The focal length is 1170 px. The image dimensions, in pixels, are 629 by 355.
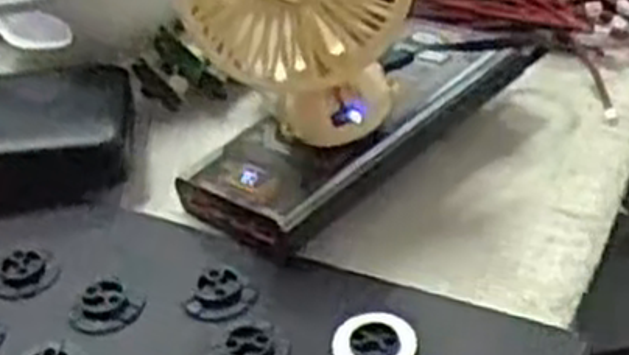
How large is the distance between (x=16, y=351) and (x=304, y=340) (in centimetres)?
10.2

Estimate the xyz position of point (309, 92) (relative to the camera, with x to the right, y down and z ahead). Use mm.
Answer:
(-2, -31, 431)

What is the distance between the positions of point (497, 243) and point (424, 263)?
0.112 ft

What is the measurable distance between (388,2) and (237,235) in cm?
10.7

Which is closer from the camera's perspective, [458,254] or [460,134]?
[458,254]

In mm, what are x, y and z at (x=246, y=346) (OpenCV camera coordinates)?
(-24, 59, 409)

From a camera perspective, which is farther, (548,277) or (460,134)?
(460,134)

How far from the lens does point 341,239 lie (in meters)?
0.452

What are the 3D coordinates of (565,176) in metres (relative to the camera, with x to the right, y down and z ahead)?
(0.105, 0.000, 0.488)

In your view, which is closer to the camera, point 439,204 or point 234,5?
point 234,5

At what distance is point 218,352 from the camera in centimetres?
40.9

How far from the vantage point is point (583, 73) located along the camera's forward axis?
53.9 centimetres

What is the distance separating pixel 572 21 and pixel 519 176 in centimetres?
10.8

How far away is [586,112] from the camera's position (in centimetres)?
52.0

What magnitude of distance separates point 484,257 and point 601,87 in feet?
0.424

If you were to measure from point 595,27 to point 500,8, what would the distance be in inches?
1.83

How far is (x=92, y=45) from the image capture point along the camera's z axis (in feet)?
1.709

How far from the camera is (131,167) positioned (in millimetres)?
483

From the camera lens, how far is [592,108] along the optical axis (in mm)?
521

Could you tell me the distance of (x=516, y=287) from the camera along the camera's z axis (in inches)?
17.08

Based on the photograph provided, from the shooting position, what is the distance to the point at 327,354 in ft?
1.322
